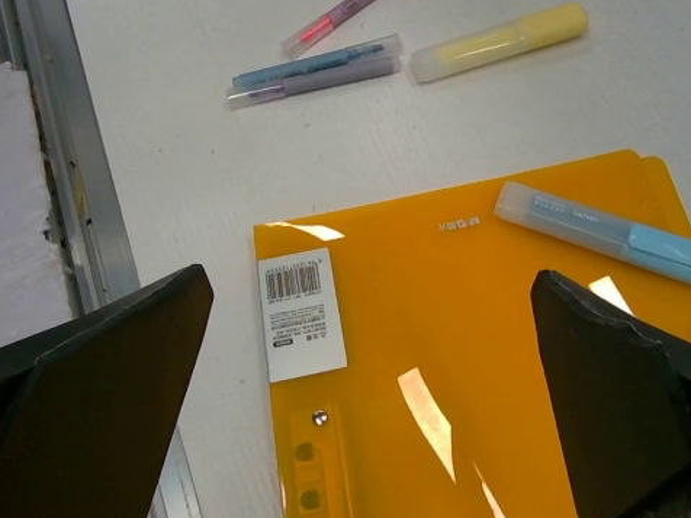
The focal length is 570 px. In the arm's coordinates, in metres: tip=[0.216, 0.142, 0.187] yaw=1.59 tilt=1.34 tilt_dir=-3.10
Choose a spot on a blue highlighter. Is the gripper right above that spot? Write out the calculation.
Blue highlighter: pixel (604, 234)
Going straight down, the gripper lands at: (410, 388)
Offset right in the image ≈ 0.108 m
Offset up in the image ≈ 0.078 m
Image right, in the arm's axes = (cos(yaw), sin(yaw)) = (cos(1.59), sin(1.59)) = (-0.019, 1.000)
Image up, in the arm's axes = (-sin(yaw), cos(yaw)) = (-1.000, -0.019)
Move = offset right * image right + offset up * image up = 0.108 * (-0.019, 1.000) + 0.078 * (-1.000, -0.019) = (-0.080, 0.107) m
Goal = tip + move = (0.216, 0.142) + (-0.080, 0.107) = (0.136, 0.249) m
Length of the move = sqrt((-0.080)^2 + 0.107^2) = 0.134 m
Lined up (within 0.02 m)? 0.134 >= 0.02, so no
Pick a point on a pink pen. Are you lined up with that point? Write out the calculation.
Pink pen: pixel (350, 6)
Going straight down, the gripper lands at: (410, 388)
Offset right in the image ≈ -0.041 m
Offset up in the image ≈ 0.269 m
Image right, in the arm's axes = (cos(yaw), sin(yaw)) = (cos(1.59), sin(1.59)) = (-0.019, 1.000)
Image up, in the arm's axes = (-sin(yaw), cos(yaw)) = (-1.000, -0.019)
Move = offset right * image right + offset up * image up = -0.041 * (-0.019, 1.000) + 0.269 * (-1.000, -0.019) = (-0.268, -0.046) m
Goal = tip + move = (0.216, 0.142) + (-0.268, -0.046) = (-0.052, 0.096) m
Length of the move = sqrt((-0.268)^2 + (-0.046)^2) = 0.272 m
Lined up (within 0.02 m)? 0.272 >= 0.02, so no
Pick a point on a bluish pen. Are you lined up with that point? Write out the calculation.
Bluish pen: pixel (292, 70)
Going straight down, the gripper lands at: (410, 388)
Offset right in the image ≈ -0.079 m
Offset up in the image ≈ 0.213 m
Image right, in the arm's axes = (cos(yaw), sin(yaw)) = (cos(1.59), sin(1.59)) = (-0.019, 1.000)
Image up, in the arm's axes = (-sin(yaw), cos(yaw)) = (-1.000, -0.019)
Move = offset right * image right + offset up * image up = -0.079 * (-0.019, 1.000) + 0.213 * (-1.000, -0.019) = (-0.211, -0.083) m
Goal = tip + move = (0.216, 0.142) + (-0.211, -0.083) = (0.005, 0.059) m
Length of the move = sqrt((-0.211)^2 + (-0.083)^2) = 0.227 m
Lined up (within 0.02 m)? 0.227 >= 0.02, so no
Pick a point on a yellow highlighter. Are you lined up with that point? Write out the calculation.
Yellow highlighter: pixel (503, 41)
Going straight down, the gripper lands at: (410, 388)
Offset right in the image ≈ 0.064 m
Offset up in the image ≈ 0.220 m
Image right, in the arm's axes = (cos(yaw), sin(yaw)) = (cos(1.59), sin(1.59)) = (-0.019, 1.000)
Image up, in the arm's axes = (-sin(yaw), cos(yaw)) = (-1.000, -0.019)
Move = offset right * image right + offset up * image up = 0.064 * (-0.019, 1.000) + 0.220 * (-1.000, -0.019) = (-0.221, 0.060) m
Goal = tip + move = (0.216, 0.142) + (-0.221, 0.060) = (-0.005, 0.202) m
Length of the move = sqrt((-0.221)^2 + 0.060^2) = 0.229 m
Lined up (within 0.02 m)? 0.229 >= 0.02, so no
